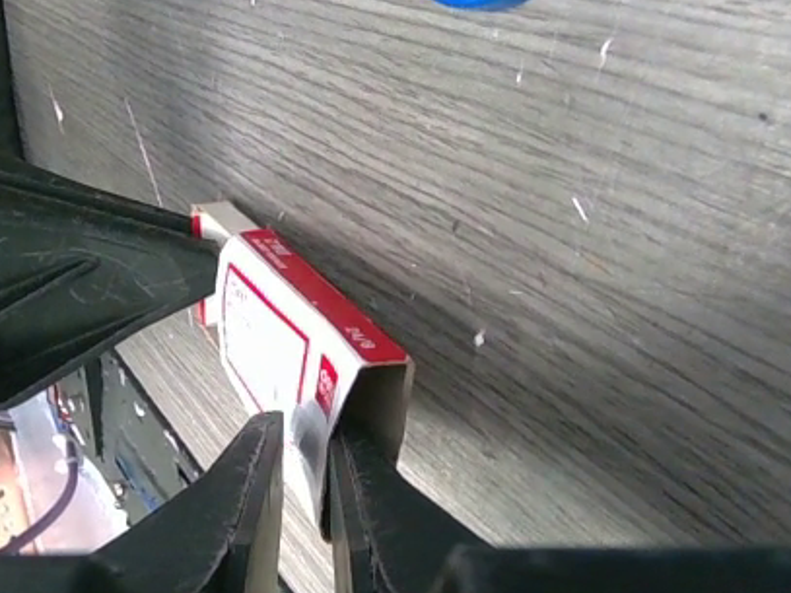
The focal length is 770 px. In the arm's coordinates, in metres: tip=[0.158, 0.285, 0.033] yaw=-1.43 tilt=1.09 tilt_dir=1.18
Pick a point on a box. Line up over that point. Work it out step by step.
Box: at (302, 354)
Spot straight below the gripper: (313, 428)
Offset right in the picture ≈ -0.007 m
Offset up in the picture ≈ 0.012 m
Picture right, in the arm's axes = (cos(yaw), sin(yaw)) = (cos(-1.43), sin(-1.43)) = (0.140, -0.990)
Picture up, in the arm's axes = (-sin(yaw), cos(yaw)) = (0.990, 0.140)
Move = offset right · picture right + offset up · picture up = -0.007 · (0.140, -0.990) + 0.012 · (0.990, 0.140) = (0.011, 0.009) m
Goal = tip + move = (0.158, 0.285) + (0.011, 0.009) = (0.169, 0.294) m
Length of the move = √(0.011² + 0.009²) = 0.014 m
Lined up before the move (within 0.02 m)? 0.014 < 0.02, so yes
